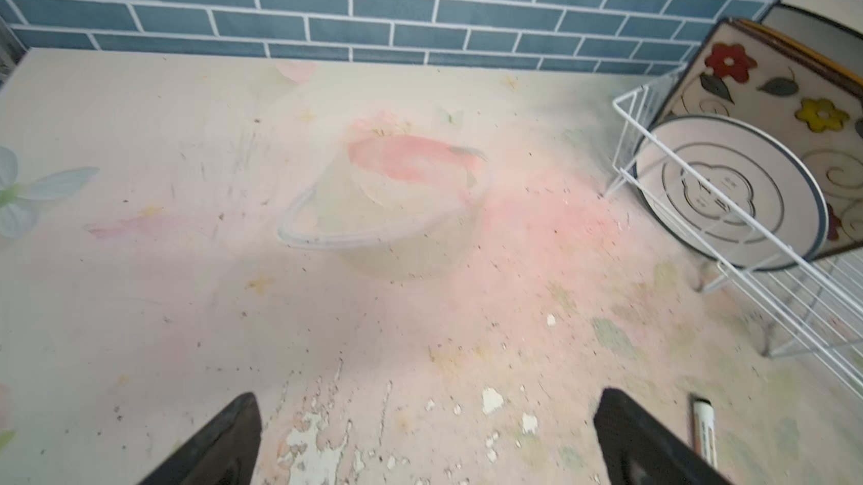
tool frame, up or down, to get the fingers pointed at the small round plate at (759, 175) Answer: down
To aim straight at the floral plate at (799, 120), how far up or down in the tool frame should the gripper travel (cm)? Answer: 1.5 centimetres up
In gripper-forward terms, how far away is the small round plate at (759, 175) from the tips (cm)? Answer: 23.7 centimetres
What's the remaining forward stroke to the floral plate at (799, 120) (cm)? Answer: 24.3 centimetres
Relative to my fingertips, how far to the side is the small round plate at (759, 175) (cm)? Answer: 31.7 centimetres to the right
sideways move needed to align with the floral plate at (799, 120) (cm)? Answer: 33.7 centimetres to the right
